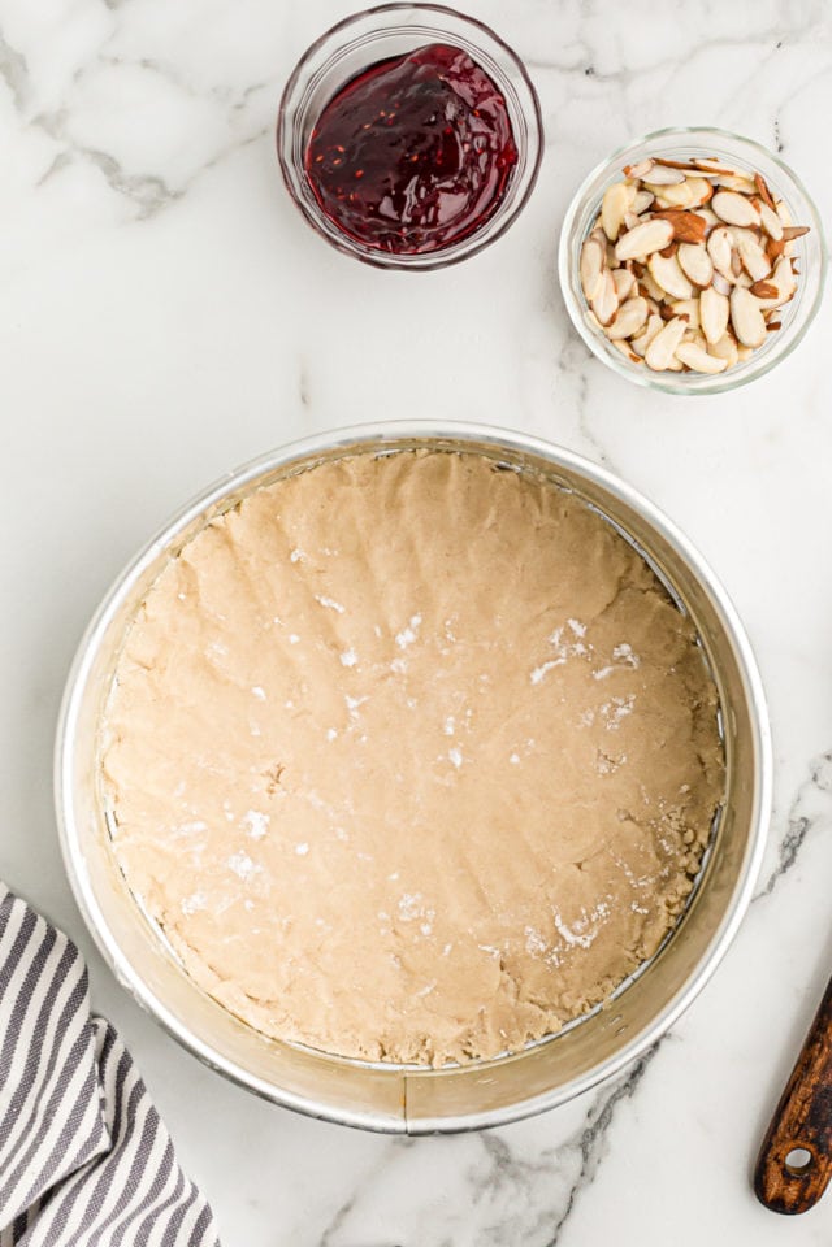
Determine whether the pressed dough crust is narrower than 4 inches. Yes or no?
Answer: no
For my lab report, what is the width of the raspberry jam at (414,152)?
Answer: around 2.9 inches
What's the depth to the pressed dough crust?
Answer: around 24.1 inches
